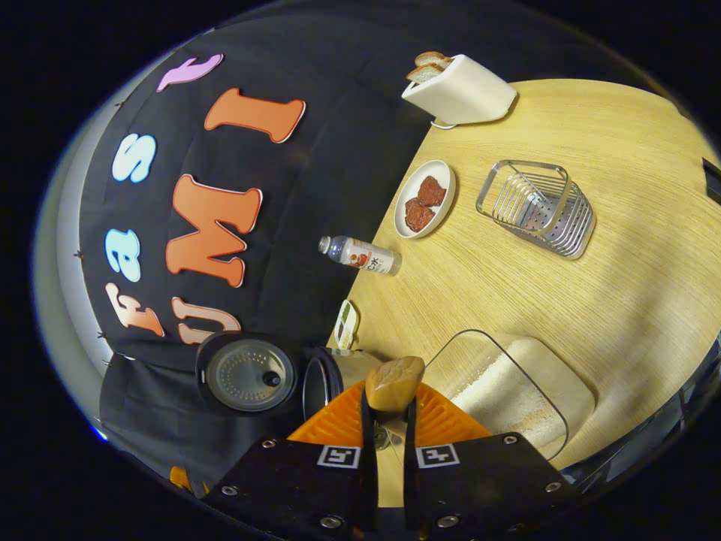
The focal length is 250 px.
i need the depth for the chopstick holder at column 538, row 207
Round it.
roughly 0.23 m
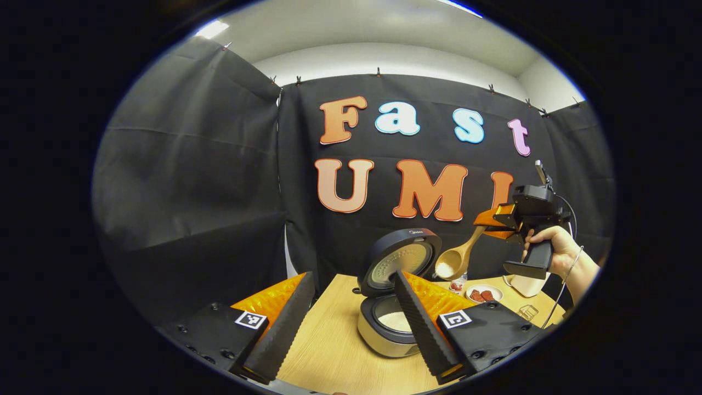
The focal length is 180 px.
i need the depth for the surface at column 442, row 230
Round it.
roughly 0.78 m
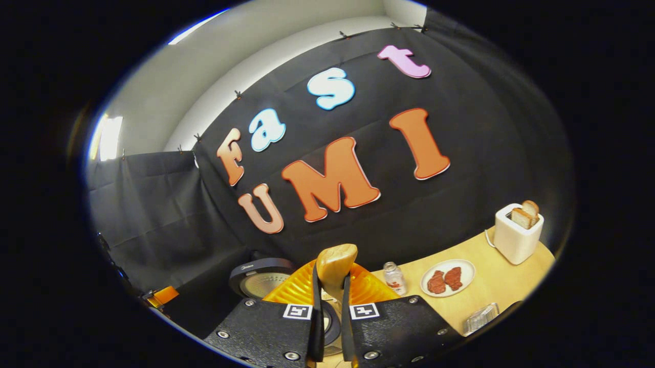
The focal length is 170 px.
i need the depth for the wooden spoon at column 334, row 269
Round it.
roughly 0.11 m
